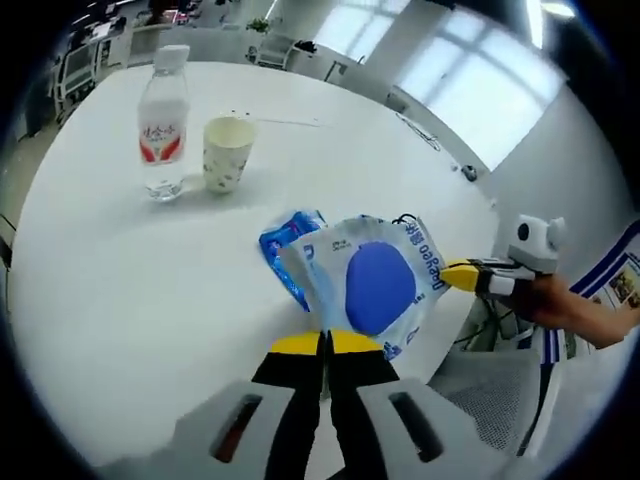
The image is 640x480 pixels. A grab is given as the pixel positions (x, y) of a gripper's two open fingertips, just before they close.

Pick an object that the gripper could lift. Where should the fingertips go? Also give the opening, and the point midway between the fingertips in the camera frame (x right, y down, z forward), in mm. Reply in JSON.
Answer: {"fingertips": [[201, 141], [254, 163]], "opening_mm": 80, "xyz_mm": [-121, -106, 221]}

